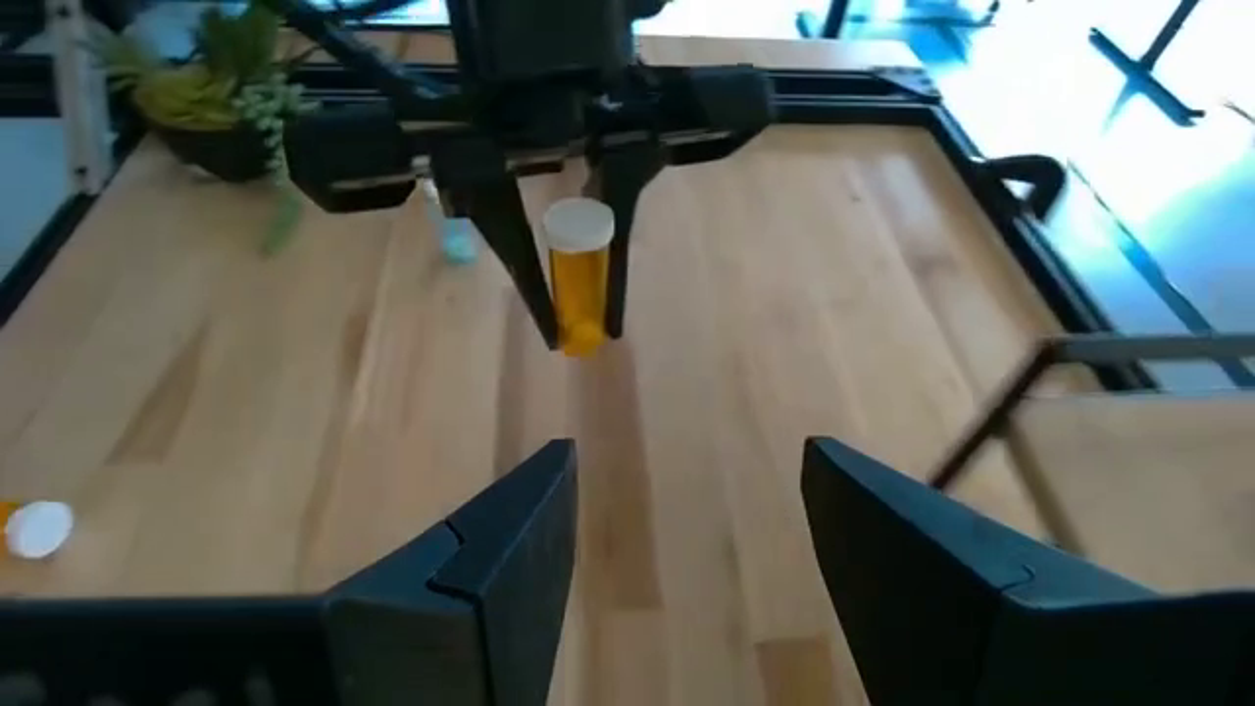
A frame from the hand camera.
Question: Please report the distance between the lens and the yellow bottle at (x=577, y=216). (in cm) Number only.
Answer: 24.5

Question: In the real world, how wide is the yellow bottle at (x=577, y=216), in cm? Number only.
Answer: 2.2

